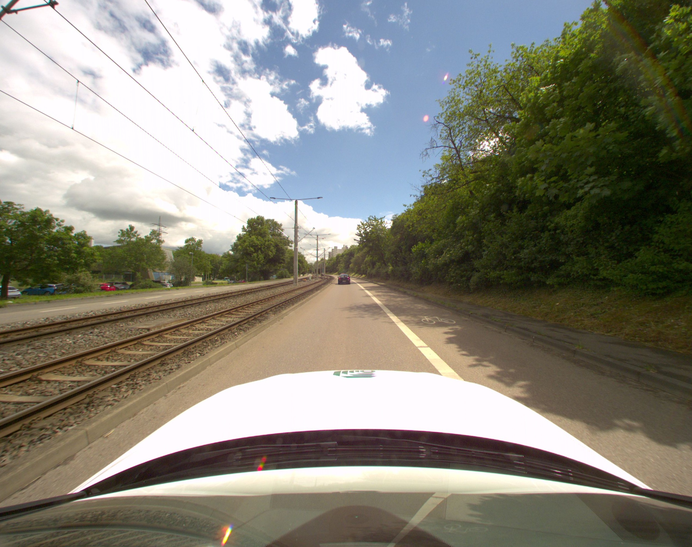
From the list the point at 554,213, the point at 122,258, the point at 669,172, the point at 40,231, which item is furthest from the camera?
the point at 122,258

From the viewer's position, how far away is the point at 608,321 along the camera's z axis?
5.79 metres

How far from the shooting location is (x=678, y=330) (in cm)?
466

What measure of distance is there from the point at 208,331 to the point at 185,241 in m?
66.5

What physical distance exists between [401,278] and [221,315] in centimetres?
2143

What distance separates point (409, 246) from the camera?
25576 millimetres

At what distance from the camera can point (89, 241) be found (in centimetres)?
2136

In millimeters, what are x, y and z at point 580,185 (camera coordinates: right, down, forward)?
(5186, -1929, 5847)

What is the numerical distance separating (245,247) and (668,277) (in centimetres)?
5009

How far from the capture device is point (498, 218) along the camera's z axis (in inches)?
458

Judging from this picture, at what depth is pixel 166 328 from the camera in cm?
694

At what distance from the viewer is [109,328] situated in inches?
281

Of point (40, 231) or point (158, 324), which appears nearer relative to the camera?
point (158, 324)

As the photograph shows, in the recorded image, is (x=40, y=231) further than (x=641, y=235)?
Yes

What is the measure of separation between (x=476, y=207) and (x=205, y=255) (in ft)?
220

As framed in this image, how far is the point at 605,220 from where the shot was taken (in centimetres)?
638

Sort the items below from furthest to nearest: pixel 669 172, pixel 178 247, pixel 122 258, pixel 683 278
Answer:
pixel 178 247 → pixel 122 258 → pixel 669 172 → pixel 683 278

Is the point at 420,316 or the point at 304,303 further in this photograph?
the point at 304,303

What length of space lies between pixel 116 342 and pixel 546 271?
12.6 meters

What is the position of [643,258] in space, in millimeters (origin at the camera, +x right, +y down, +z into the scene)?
(6366, -295, 5629)

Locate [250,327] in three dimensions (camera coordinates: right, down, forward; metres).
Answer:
(-2.98, 1.61, 7.67)

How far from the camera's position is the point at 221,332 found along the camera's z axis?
7.02 metres

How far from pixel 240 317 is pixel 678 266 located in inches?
471
